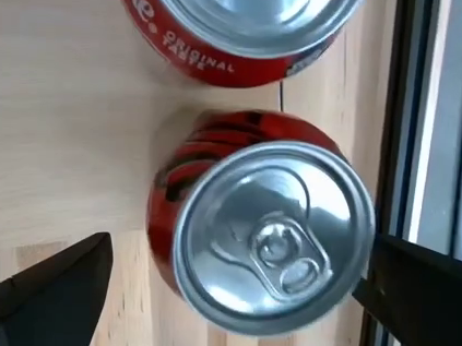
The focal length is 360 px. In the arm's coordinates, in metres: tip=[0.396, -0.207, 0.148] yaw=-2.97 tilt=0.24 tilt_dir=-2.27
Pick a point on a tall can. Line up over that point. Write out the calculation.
Tall can: at (261, 213)
Going straight down, the gripper lands at: (253, 247)
Error right in the picture: about -0.002 m
Error up in the picture: about 0.016 m
Picture right, in the arm's axes = (cos(yaw), sin(yaw)) = (cos(-2.97), sin(-2.97)) = (-0.985, -0.171)
Picture up, in the arm's axes = (-sin(yaw), cos(yaw)) = (0.171, -0.985)
Move = error right * picture right + error up * picture up = -0.002 * (-0.985, -0.171) + 0.016 * (0.171, -0.985) = (0.005, -0.015) m
Goal = tip + move = (0.396, -0.207) + (0.005, -0.015) = (0.401, -0.222) m
Distance to move = sqrt(0.005^2 + (-0.015)^2) = 0.016 m
Already lined up (within 0.02 m)? 0.016 < 0.02, so yes
